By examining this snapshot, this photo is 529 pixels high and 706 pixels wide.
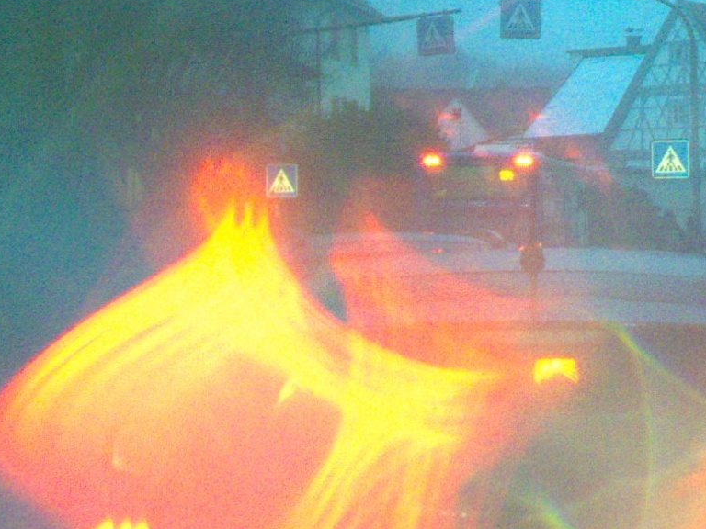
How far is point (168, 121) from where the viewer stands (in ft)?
211

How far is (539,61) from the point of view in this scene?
6315 centimetres

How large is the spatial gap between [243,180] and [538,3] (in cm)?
1172

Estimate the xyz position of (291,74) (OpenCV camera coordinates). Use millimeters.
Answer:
(-1401, -4317, 72572)

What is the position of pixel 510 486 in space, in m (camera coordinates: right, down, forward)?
(0.25, 0.35, 4.93)

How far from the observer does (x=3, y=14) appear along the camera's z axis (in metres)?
45.1

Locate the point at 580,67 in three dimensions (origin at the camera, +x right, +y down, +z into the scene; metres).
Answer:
(4.57, -3.93, 63.05)

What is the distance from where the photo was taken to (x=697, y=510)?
488cm

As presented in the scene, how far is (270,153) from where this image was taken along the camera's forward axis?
72.6 m

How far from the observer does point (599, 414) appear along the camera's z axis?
16.6 ft

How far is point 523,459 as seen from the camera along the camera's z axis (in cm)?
498

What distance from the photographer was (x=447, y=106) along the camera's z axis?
72.6 m

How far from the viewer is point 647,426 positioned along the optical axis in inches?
197

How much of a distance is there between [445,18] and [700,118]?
30.9ft
